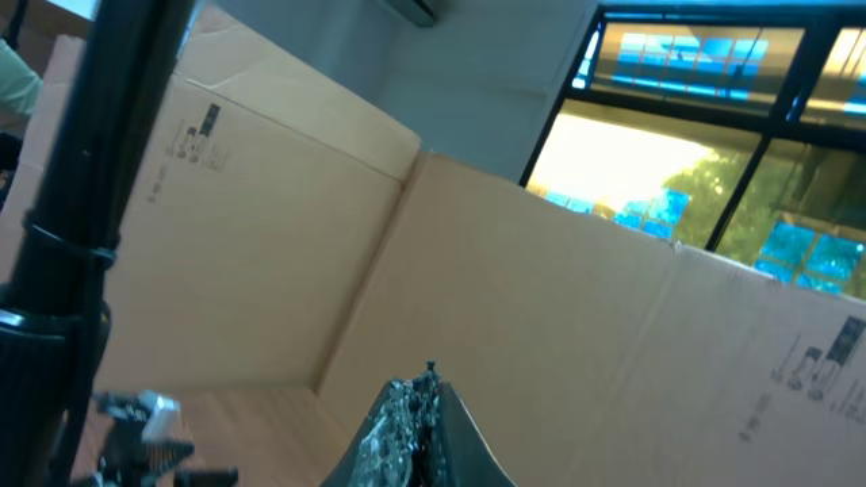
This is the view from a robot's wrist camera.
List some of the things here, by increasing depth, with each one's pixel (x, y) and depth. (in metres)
- black metal pole: [53, 318], 0.110 m
- brown cardboard panel: [735, 380], 0.654 m
- brown cardboard panel: [222, 56], 0.836 m
- brown cardboard panel: [532, 307], 0.899 m
- brown cardboard panel: [249, 238], 1.027 m
- black metal pole: [753, 164], 2.443 m

